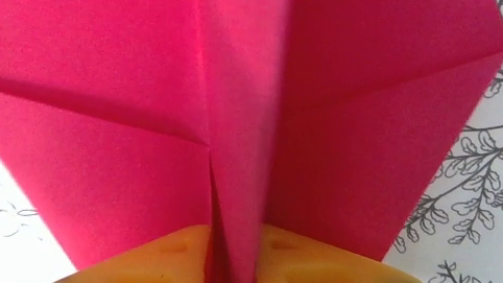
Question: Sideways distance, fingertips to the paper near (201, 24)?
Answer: 0.5 centimeters to the left

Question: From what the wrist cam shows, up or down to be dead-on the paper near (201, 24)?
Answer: Up

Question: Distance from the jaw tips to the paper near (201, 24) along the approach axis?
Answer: 0.5 centimeters

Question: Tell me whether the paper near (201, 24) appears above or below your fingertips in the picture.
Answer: Above

